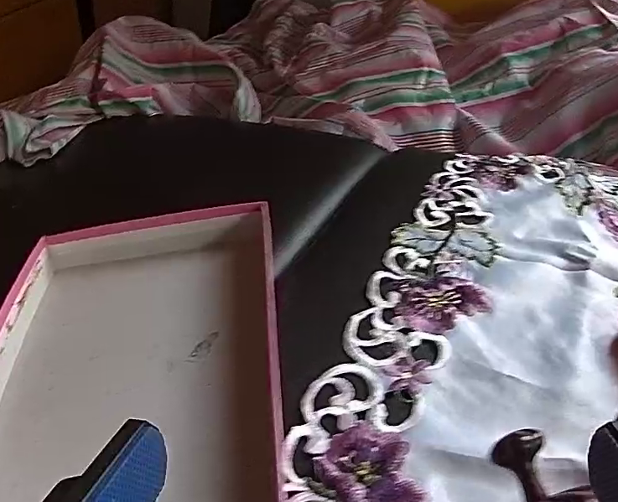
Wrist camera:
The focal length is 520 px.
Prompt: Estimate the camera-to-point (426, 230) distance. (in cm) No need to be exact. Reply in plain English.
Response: Looks like 39 cm.

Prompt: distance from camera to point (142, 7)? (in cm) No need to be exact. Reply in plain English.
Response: I'd estimate 137 cm.

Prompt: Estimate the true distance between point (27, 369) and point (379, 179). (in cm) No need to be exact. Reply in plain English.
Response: Approximately 33 cm.

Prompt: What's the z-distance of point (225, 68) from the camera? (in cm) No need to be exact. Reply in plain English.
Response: It's 68 cm away.

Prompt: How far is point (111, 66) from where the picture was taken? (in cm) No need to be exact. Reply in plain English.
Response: It's about 73 cm away.

